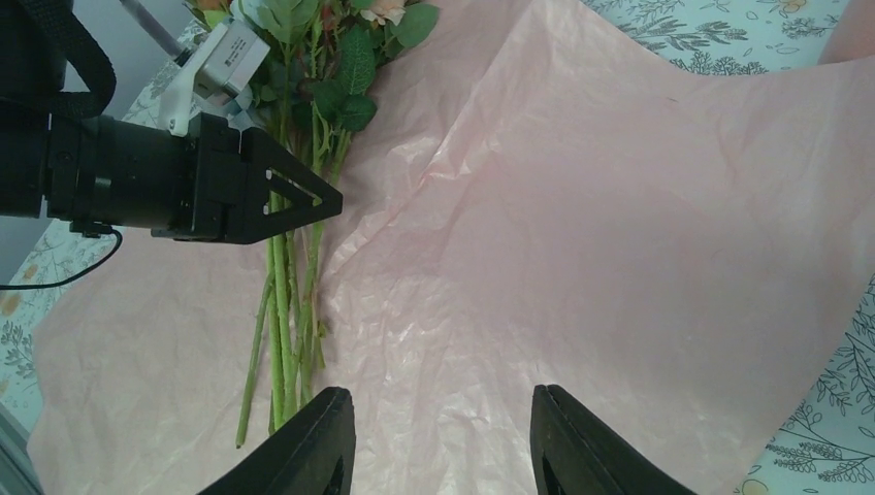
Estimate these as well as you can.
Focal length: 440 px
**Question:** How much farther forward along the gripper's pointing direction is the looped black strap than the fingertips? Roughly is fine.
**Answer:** 133 mm

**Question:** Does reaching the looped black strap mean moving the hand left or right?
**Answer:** left

